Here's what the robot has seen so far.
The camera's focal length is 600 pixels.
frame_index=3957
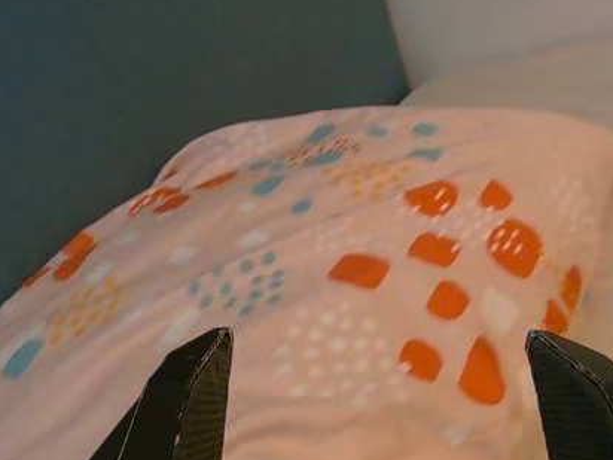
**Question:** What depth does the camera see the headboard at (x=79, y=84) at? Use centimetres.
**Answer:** 45.6 centimeters.

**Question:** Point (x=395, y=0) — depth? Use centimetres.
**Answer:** 86.3 centimeters.

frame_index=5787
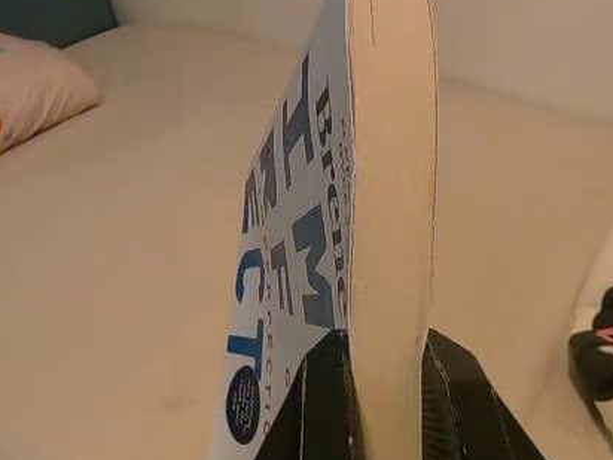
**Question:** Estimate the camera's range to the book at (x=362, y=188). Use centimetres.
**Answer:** 9.4 centimeters.

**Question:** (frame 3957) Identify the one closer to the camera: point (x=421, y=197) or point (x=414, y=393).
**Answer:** Point (x=414, y=393).

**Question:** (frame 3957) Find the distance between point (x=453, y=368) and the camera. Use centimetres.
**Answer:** 26.2 centimeters.

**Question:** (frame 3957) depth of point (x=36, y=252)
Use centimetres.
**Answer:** 42.9 centimeters.

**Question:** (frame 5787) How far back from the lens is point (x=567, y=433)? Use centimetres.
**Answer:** 47.8 centimeters.

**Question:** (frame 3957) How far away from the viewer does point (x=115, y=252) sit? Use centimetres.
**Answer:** 38.7 centimeters.

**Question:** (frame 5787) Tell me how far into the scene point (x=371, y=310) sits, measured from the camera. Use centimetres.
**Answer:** 8.7 centimeters.

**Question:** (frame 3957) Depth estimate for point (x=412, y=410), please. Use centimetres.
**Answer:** 24.3 centimeters.

